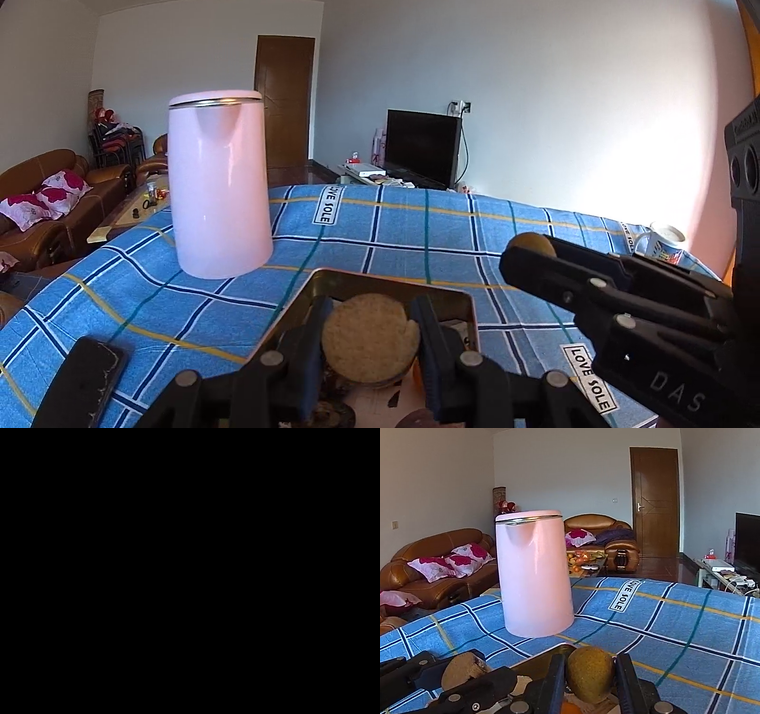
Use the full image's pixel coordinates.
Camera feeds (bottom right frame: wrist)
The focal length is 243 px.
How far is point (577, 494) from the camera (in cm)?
401.9
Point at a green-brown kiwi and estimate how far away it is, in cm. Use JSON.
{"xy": [590, 673], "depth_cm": 10.8}
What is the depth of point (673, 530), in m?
4.176
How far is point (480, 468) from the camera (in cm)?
353.6
